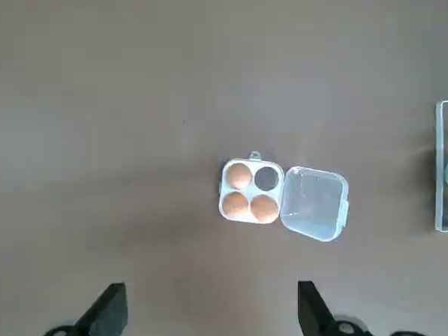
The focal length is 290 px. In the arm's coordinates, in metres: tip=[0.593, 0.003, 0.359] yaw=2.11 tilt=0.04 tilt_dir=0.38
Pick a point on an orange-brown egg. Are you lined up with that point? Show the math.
Orange-brown egg: pixel (235, 202)
Where the gripper would land: (227, 185)
Error right in the picture: about 0.014 m
Error up in the picture: about -0.026 m
Picture right, in the arm's axes = (cos(yaw), sin(yaw)) = (cos(2.11), sin(2.11)) = (-0.513, 0.858)
Picture up, in the arm's axes = (-sin(yaw), cos(yaw)) = (-0.858, -0.513)
Move = error right * picture right + error up * picture up = 0.014 * (-0.513, 0.858) + (-0.026) * (-0.858, -0.513) = (0.015, 0.025) m
Goal = tip + move = (0.593, 0.003) + (0.015, 0.025) = (0.608, 0.028) m
Distance to move = sqrt(0.015^2 + 0.025^2) = 0.029 m
Lined up (within 0.02 m)? 0.029 >= 0.02, so no
